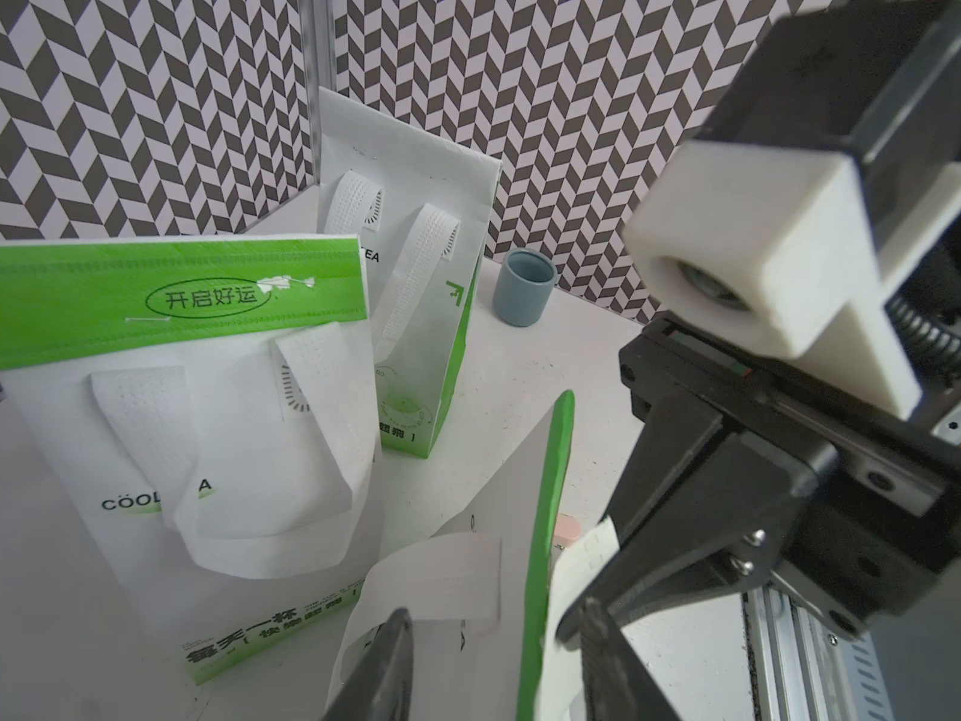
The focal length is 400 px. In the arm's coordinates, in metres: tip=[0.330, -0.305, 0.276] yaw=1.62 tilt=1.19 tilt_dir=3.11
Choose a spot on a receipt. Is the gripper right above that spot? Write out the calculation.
Receipt: pixel (576, 571)
Where the gripper would land: (410, 714)
Gap right in the picture: about 0.027 m
Gap up in the picture: about 0.012 m
Picture right, in the arm's axes = (cos(yaw), sin(yaw)) = (cos(1.62), sin(1.62)) = (-0.049, 0.999)
Picture up, in the arm's axes = (-sin(yaw), cos(yaw)) = (-0.999, -0.049)
Move = gap right * picture right + gap up * picture up = 0.027 * (-0.049, 0.999) + 0.012 * (-0.999, -0.049) = (-0.013, 0.026) m
Target = tip + move = (0.330, -0.305) + (-0.013, 0.026) = (0.317, -0.279) m
Length of the move = sqrt((-0.013)^2 + 0.026^2) = 0.029 m
Lined up (within 0.02 m)? 0.029 >= 0.02, so no
